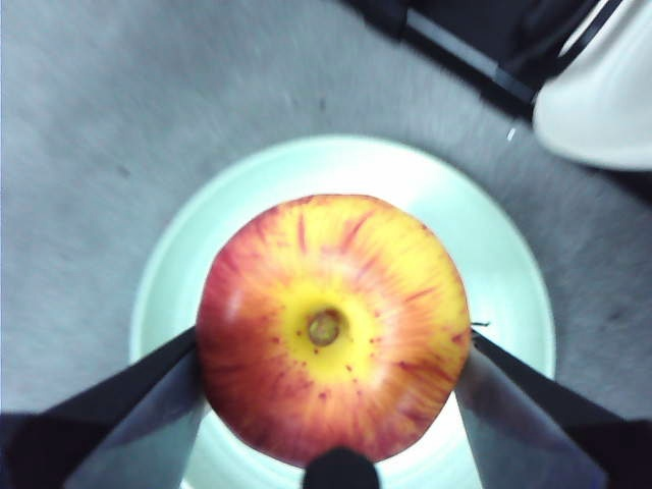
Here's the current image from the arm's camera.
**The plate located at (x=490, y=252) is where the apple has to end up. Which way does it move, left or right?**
right

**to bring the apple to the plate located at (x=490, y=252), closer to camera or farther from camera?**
farther

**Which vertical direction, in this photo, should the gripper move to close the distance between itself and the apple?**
up

